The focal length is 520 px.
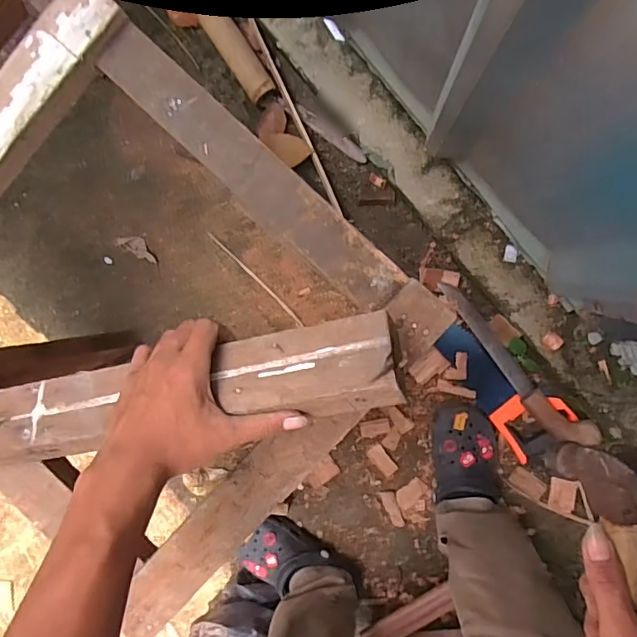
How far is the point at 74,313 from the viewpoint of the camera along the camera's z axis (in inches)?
38.87

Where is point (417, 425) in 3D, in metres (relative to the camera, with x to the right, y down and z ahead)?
(0.175, 0.189, 0.920)

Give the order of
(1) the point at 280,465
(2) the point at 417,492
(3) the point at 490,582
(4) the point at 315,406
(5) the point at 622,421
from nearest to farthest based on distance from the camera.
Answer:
(4) the point at 315,406, (1) the point at 280,465, (3) the point at 490,582, (5) the point at 622,421, (2) the point at 417,492

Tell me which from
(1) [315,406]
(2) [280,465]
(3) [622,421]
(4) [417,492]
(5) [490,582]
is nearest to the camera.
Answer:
(1) [315,406]

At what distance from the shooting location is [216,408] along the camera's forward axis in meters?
0.39

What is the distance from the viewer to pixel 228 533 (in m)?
0.51

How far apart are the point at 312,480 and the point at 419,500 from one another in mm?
193

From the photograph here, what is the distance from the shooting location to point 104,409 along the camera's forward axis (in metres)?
0.43

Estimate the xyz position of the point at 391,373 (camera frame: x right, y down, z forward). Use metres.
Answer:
(0.051, 0.039, 0.367)

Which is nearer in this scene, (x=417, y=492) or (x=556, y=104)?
(x=556, y=104)

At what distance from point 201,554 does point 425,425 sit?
0.51 meters

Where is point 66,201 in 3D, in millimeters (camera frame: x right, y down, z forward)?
(-464, -215, 962)

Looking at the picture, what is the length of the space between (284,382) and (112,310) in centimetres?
68.5

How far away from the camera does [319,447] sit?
49.6 cm

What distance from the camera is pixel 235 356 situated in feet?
1.38

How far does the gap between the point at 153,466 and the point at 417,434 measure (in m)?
0.64

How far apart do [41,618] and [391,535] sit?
745mm

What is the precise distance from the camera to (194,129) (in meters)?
0.51

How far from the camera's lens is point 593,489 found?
35.7 cm

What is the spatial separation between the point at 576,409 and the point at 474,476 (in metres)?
0.20

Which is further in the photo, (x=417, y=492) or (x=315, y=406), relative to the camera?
(x=417, y=492)

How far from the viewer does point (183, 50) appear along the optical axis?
2.965 ft

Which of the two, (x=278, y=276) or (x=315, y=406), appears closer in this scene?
(x=315, y=406)
